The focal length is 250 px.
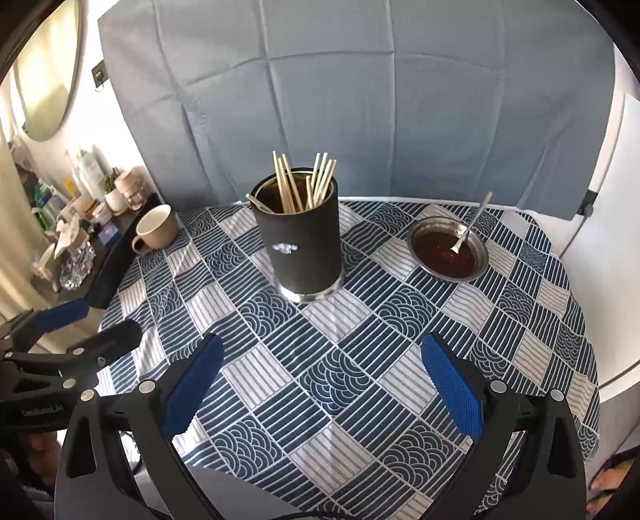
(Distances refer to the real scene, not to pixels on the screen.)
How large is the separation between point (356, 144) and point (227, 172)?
10.85 inches

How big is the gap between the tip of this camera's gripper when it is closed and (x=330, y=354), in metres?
0.199

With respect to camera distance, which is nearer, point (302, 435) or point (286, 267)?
point (302, 435)

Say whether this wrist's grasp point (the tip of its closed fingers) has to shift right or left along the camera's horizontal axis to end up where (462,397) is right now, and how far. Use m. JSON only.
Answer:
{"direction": "right", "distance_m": 0.050}

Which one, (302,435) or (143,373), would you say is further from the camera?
(143,373)

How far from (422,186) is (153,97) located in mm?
595

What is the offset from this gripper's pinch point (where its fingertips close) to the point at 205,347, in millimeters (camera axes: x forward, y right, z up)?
(-36, -50, 2)

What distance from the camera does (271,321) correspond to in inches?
13.75

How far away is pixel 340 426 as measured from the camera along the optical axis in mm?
249

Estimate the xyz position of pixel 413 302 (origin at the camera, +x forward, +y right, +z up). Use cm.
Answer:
(34.5, 13.9, -5.3)

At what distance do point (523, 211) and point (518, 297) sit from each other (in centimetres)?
27.2

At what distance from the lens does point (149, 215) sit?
18.56 inches

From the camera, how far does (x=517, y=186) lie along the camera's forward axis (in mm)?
394

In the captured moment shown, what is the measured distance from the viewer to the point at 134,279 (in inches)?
17.09

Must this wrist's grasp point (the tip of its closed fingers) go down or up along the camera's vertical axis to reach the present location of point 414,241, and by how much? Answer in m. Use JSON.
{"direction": "up", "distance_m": 0.078}

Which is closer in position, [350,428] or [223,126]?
[350,428]

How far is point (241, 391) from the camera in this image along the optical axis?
286 mm

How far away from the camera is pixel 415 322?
32.4 cm

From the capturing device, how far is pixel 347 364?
300 millimetres

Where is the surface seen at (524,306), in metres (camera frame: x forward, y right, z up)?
(0.309, 0.349, -0.068)

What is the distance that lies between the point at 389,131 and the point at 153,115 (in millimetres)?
480

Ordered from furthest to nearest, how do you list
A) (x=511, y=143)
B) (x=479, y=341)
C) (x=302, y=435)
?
(x=511, y=143) > (x=479, y=341) > (x=302, y=435)

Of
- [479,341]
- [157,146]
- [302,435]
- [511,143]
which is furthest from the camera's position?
[157,146]

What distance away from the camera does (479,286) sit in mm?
346

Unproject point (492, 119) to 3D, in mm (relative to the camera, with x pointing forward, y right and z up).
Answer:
(303, 312, 267)

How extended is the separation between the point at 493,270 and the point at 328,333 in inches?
12.37
